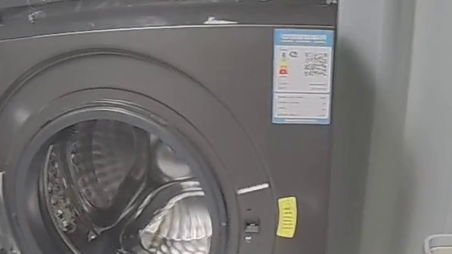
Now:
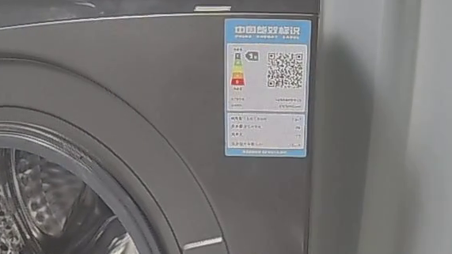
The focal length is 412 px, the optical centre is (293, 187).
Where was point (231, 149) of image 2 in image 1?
[277, 118]
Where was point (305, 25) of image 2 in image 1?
[329, 33]
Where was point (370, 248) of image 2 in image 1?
[372, 221]
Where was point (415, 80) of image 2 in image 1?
[411, 75]
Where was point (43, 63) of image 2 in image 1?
[139, 56]
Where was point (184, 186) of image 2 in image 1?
[241, 146]
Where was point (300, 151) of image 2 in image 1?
[325, 120]
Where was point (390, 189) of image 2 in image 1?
[390, 169]
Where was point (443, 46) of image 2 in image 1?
[435, 45]
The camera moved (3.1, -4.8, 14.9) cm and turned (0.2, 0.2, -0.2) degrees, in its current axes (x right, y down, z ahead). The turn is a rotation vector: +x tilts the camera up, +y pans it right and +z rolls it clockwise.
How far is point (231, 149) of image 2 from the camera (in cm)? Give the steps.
In image 1: (277, 118)
Lens distortion: small
Corrected for the turn = (277, 118) rotated by (-0.2, -0.2, 0.2) degrees = (276, 119)
Shift in x = 276 - 231 = 45 px
Pixels from centre = 276 - 293 = -17 px
Depth = (focal length * move right - pixels from centre * move ahead) / shift = (412 * 3.1 - (-17) * 14.9) / 45 = (1277.2 - (-253.3)) / 45 = 1530.5 / 45 = 34.0 cm
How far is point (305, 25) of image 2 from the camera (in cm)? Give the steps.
In image 1: (329, 33)
Lens distortion: too large to triangulate
Depth: about 30.8 cm
